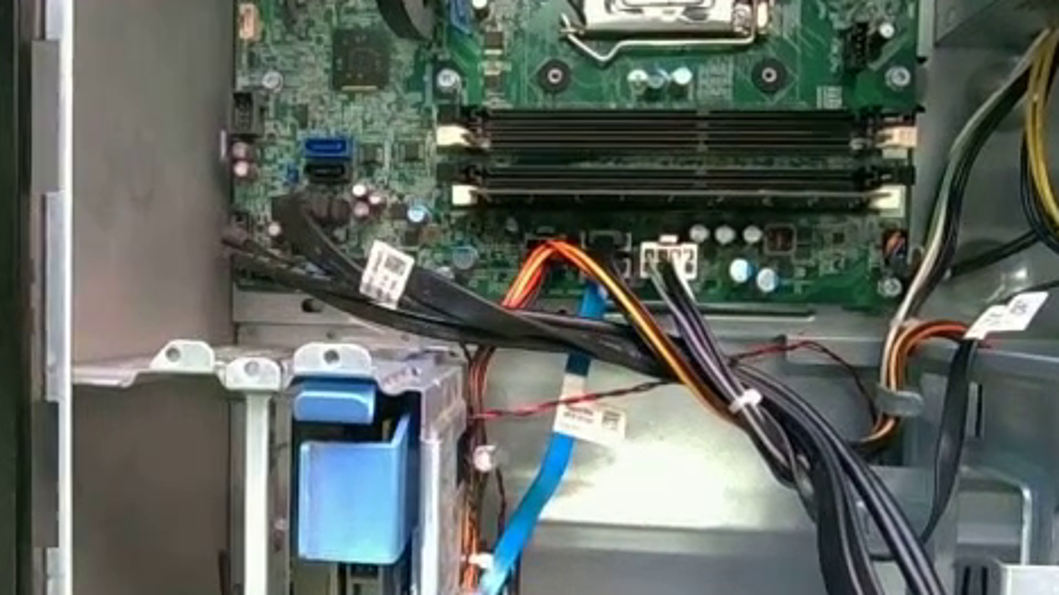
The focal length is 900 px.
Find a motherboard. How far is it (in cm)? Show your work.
Pixel: (609, 19)
Opposite edges: (238, 26), (916, 50)
Span in pixels = √((916 - 238)² + (50 - 26)²) = 678 px
Real span ≈ 24.0 cm
Distance from the camera = focal length × real span / span in pixels = 900 × 24.0 / 678 = 31.9 cm
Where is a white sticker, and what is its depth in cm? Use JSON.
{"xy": [388, 268], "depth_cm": 26.0}
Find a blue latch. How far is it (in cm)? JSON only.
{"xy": [351, 489], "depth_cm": 19.5}
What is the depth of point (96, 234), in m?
0.247
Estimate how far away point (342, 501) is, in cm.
19.5
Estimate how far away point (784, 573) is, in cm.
33.8
